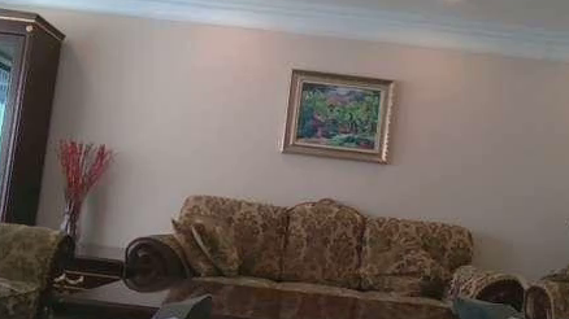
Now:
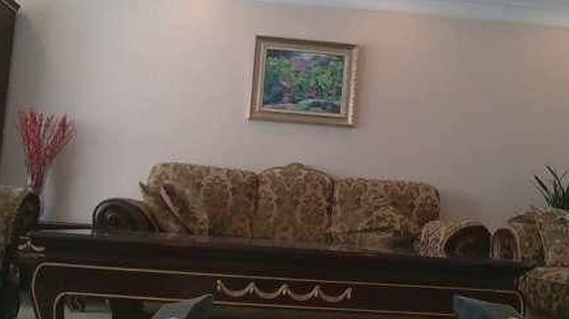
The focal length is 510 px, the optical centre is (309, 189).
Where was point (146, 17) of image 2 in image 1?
[185, 48]
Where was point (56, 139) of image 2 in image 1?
[94, 167]
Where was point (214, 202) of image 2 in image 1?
[245, 238]
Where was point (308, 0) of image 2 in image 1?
[346, 34]
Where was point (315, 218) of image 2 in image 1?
[344, 258]
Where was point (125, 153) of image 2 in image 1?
[160, 182]
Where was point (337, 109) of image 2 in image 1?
[371, 145]
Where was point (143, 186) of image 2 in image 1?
[175, 223]
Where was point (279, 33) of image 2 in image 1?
[316, 66]
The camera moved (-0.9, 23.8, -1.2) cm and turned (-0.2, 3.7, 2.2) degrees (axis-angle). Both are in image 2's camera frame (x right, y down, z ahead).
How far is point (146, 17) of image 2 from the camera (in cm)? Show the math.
In image 1: (185, 48)
Lens distortion: small
Without the rotation = (185, 48) rotated by (0.2, -3.7, -2.2) degrees = (144, 49)
Parallax in y = 49 - 17 = 32 px
Pixels from centre = 49 - 189 = -140 px
Depth = (focal length * move down - pixels from centre * move ahead) / parallax = (510 * 23.8 - (-140) * (-1.2)) / 32 = (12138 - 168) / 32 = 11970 / 32 = 374.1 cm
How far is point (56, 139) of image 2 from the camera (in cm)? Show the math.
In image 1: (94, 167)
Lens distortion: small
Without the rotation = (94, 167) rotated by (0.2, -3.7, -2.2) degrees = (53, 174)
Parallax in y = 174 - 139 = 35 px
Pixels from centre = 174 - 189 = -15 px
Depth = (focal length * move down - pixels from centre * move ahead) / parallax = (510 * 23.8 - (-15) * (-1.2)) / 35 = (12138 - 18) / 35 = 12120 / 35 = 346.3 cm
